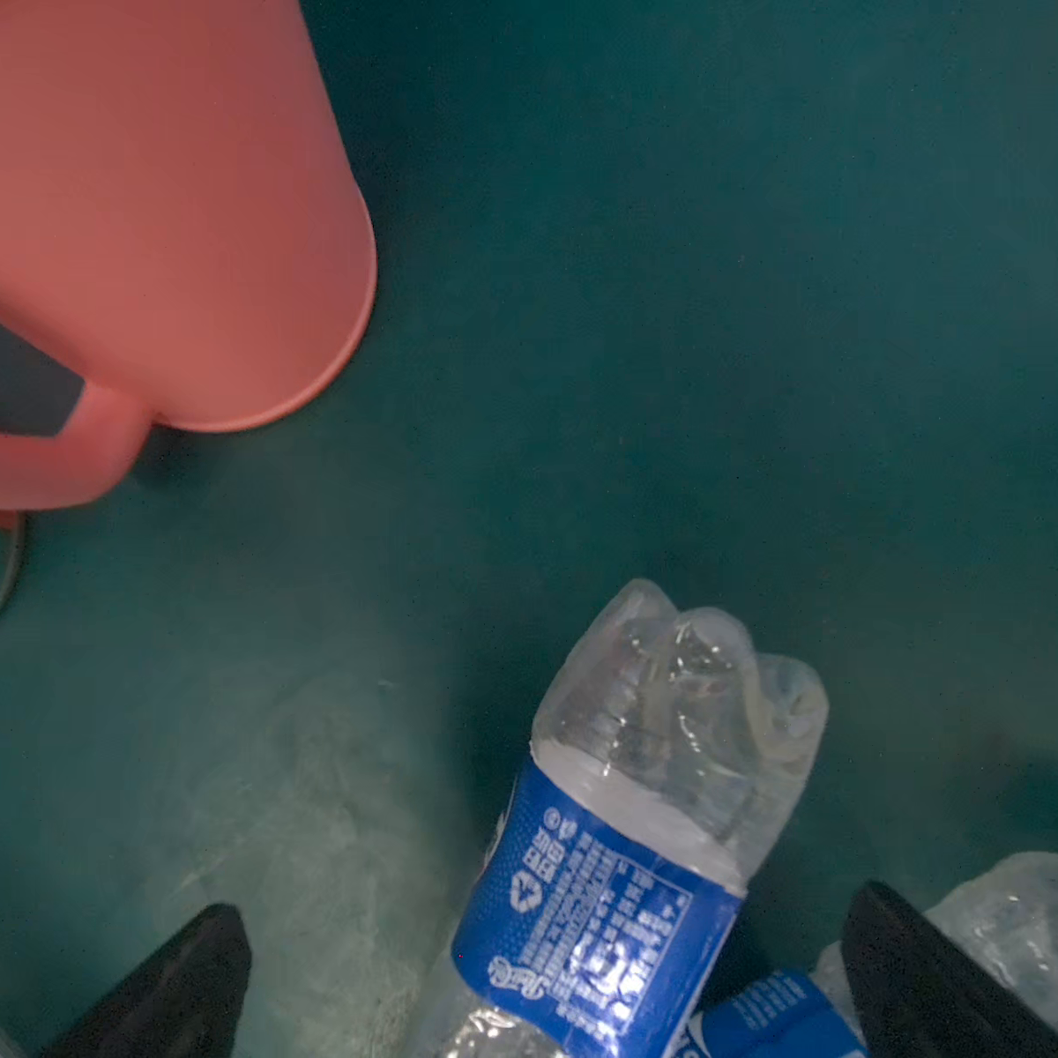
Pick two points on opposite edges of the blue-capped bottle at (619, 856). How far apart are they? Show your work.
True size ≈ 5.1 cm
Endpoints: (507, 810), (738, 906)
Size in pixels = √((738 − 507)² + (906 − 810)²) = 250 px
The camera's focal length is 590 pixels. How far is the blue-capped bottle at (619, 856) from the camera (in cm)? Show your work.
Distance = focal length × true size / size in pixels = 590 × 5.1 / 250 = 12.0 cm
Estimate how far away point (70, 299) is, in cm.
10.5
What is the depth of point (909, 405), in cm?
18.4
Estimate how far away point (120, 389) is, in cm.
14.1
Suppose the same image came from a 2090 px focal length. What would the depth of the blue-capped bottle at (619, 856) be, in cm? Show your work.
Distance = focal length × true size / size in pixels = 2090 × 5.1 / 250 = 42.6 cm
